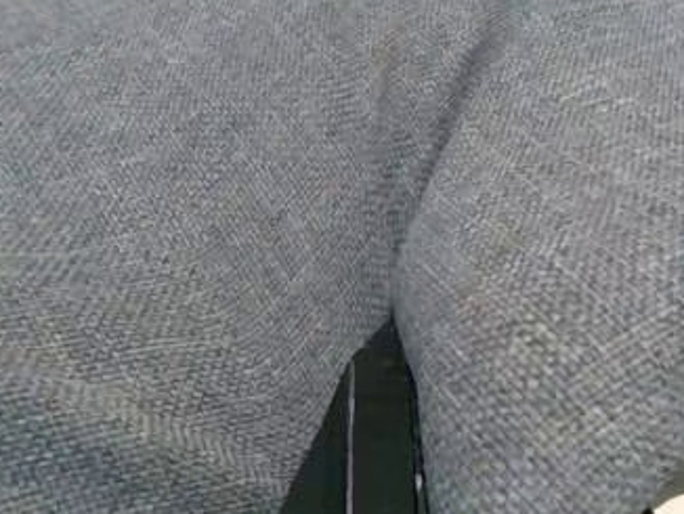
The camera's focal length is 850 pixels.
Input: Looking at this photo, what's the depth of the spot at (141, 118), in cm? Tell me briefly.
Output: The distance between the lens and the spot at (141, 118) is 11.4 cm.
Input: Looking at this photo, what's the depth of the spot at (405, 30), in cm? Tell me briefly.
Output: The distance between the lens and the spot at (405, 30) is 12.8 cm.
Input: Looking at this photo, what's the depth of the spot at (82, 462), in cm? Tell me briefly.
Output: The distance between the lens and the spot at (82, 462) is 8.6 cm.
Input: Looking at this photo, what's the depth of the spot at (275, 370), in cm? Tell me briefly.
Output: The distance between the lens and the spot at (275, 370) is 10.0 cm.
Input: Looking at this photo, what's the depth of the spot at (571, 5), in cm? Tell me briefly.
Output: The distance between the lens and the spot at (571, 5) is 11.1 cm.
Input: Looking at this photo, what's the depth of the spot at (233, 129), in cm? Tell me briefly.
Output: The distance between the lens and the spot at (233, 129) is 11.7 cm.
